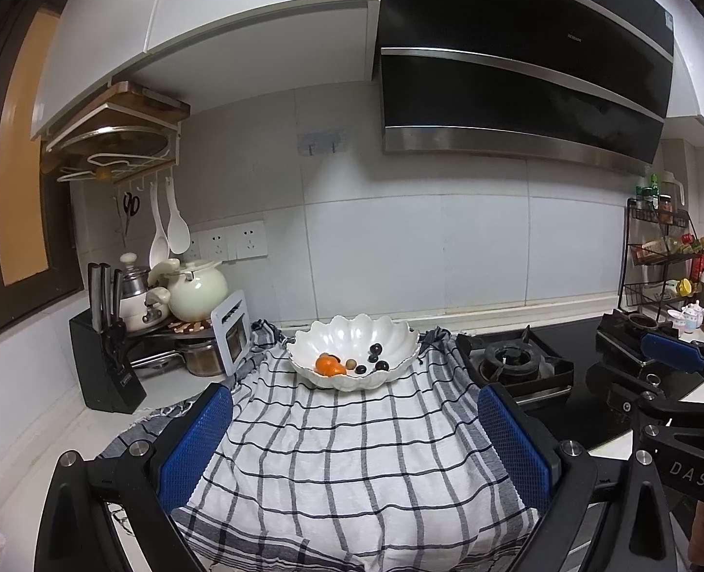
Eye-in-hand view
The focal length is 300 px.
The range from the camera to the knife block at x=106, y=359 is 44 cm.
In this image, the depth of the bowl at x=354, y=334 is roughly 73 cm.
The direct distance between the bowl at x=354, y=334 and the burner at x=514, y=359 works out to 38 cm.
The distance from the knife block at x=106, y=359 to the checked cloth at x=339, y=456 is 49 cm.
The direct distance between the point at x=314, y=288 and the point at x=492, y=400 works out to 68 cm.
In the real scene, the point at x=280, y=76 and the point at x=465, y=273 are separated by 65 cm, point to point.
